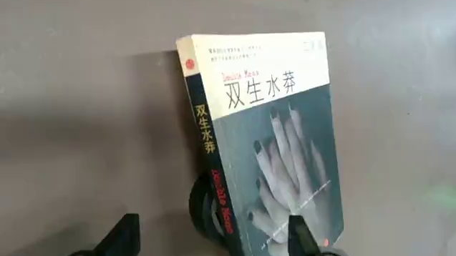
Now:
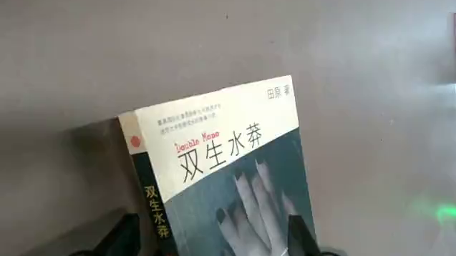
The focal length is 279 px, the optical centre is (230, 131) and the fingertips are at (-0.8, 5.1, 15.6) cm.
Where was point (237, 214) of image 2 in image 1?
[271, 150]
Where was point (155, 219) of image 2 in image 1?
[203, 136]
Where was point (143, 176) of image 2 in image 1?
[195, 97]
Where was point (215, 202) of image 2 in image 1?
[253, 134]
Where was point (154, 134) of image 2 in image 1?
[206, 60]
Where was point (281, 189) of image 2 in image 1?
[310, 138]
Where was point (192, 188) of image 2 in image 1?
[235, 115]
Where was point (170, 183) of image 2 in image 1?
[217, 106]
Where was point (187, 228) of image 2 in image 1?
[230, 149]
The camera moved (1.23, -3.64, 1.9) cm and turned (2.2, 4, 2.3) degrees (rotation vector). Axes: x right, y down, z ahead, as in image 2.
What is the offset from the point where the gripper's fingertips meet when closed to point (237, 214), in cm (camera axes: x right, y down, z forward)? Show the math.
Same point in image 1: (271, 150)
Lens distortion: small
Without the rotation = (271, 150) rotated by (-2.2, -4, -2.3) degrees = (252, 159)
Shift in y = 159 - 214 = -55 px
Pixels from centre = 159 - 131 = 28 px
Depth = (focal length * move down - pixels from centre * move ahead) / shift = (279 * (-3.64) - 28 * 1.9) / (-55) = (-1015.56 - 53.2) / (-55) = -1068.76 / (-55) = 19.4 cm
Right of the camera = (x - centre x) * depth / focal length = (237 - 230) * 19.4 / 279 = 0.5 cm
Down from the camera = (y - centre y) * depth / focal length = (214 - 131) * 19.4 / 279 = 5.8 cm
From the fingertips = (right, down, depth) - fingertips = (0.5, 5.8, 19.4) - (-0.8, 5.1, 15.6) = (1.3, 0.7, 3.8) cm
Between the fingers? no
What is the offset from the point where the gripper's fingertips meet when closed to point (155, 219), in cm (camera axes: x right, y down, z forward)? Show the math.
Same point in image 1: (203, 136)
Lens distortion: small
Without the rotation = (203, 136) rotated by (-2.2, -4, -2.3) degrees = (184, 148)
Shift in y = 148 - 219 = -71 px
Pixels from centre = 148 - 131 = 17 px
Depth = (focal length * move down - pixels from centre * move ahead) / shift = (279 * (-3.64) - 17 * 1.9) / (-71) = (-1015.56 - 32.3) / (-71) = -1047.86 / (-71) = 14.8 cm
Right of the camera = (x - centre x) * depth / focal length = (155 - 230) * 14.8 / 279 = -4.0 cm
Down from the camera = (y - centre y) * depth / focal length = (219 - 131) * 14.8 / 279 = 4.7 cm
From the fingertips = (right, down, depth) - fingertips = (-4.0, 4.7, 14.8) - (-0.8, 5.1, 15.6) = (-3.2, -0.4, -0.8) cm
Between the fingers? maybe
